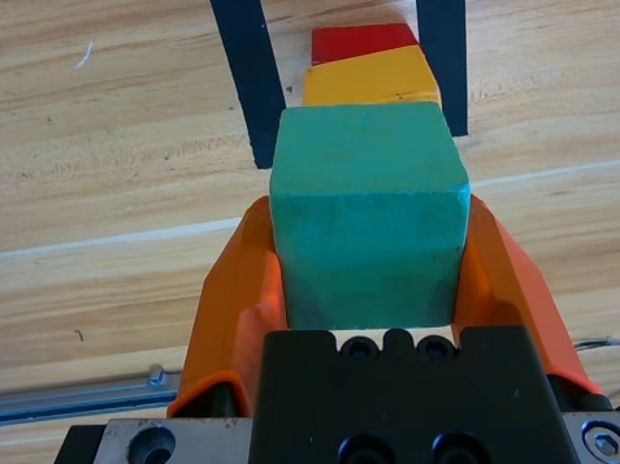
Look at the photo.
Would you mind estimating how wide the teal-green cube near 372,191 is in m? 0.041
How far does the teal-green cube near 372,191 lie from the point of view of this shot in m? 0.104
